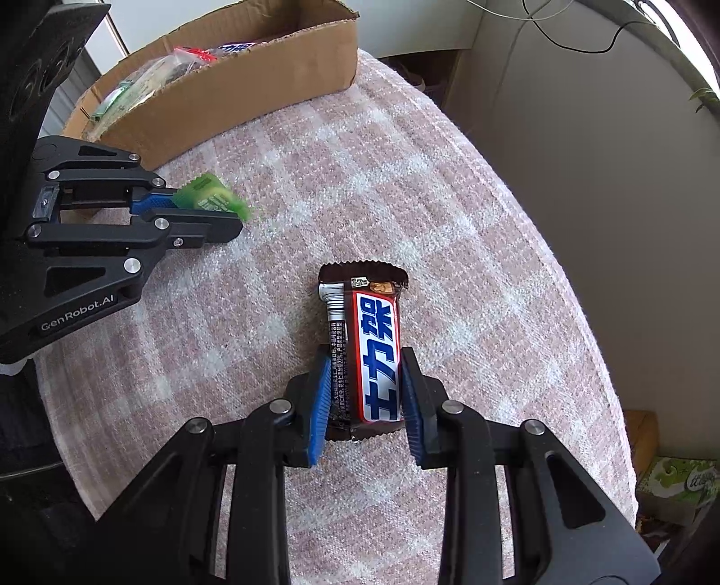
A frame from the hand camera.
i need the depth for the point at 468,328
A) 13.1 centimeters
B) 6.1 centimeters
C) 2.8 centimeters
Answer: A
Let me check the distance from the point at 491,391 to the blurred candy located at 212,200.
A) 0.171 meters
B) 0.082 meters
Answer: A
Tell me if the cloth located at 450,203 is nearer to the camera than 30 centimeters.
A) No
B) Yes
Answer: B
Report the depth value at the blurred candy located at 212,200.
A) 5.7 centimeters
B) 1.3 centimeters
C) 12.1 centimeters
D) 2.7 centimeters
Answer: C
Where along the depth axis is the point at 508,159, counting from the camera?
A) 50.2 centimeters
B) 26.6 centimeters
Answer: A
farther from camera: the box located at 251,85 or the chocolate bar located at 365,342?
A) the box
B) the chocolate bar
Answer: A
